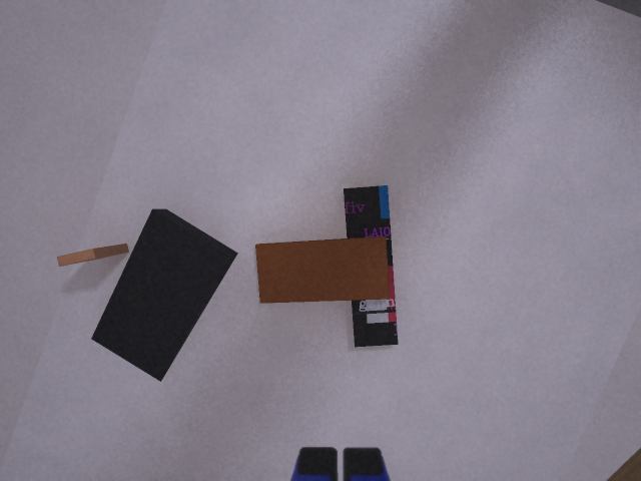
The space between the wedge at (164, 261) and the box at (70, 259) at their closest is 8 millimetres.
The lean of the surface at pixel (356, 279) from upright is 80°.
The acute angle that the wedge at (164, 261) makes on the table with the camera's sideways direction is 59°.
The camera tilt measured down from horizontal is 86°.
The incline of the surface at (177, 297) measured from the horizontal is 14°.
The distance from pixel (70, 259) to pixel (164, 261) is 64 millimetres.
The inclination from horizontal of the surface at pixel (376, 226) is 0°.
